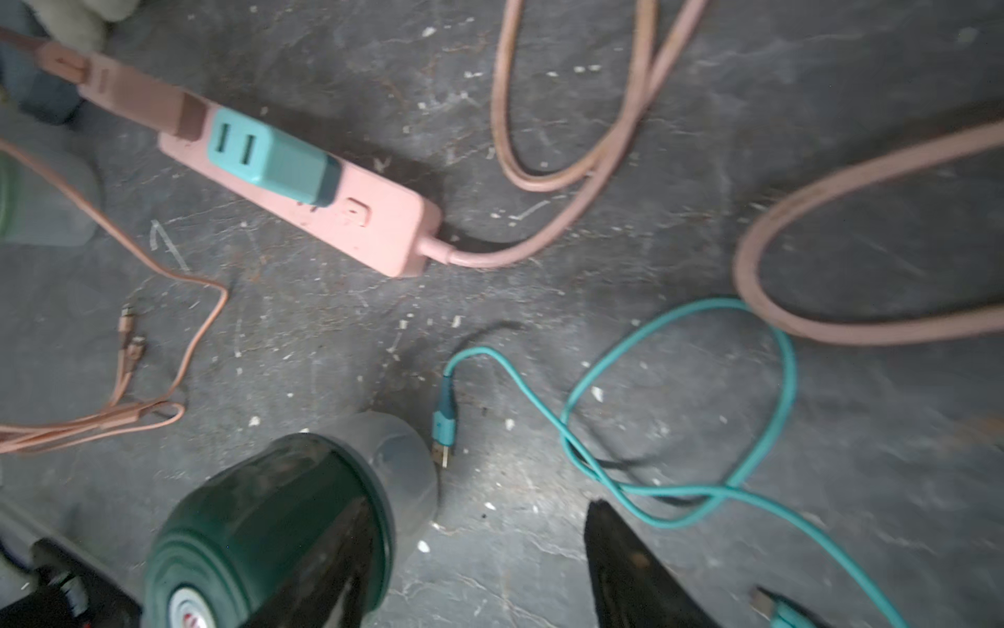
Which side edge of the frame is the teal plug cube near 259,153 closest to: left or right?
=> left
If a printed copy of the photo were rotated by 180 degrees once, where would the teal plug cube near 259,153 be, right or left?
=> right
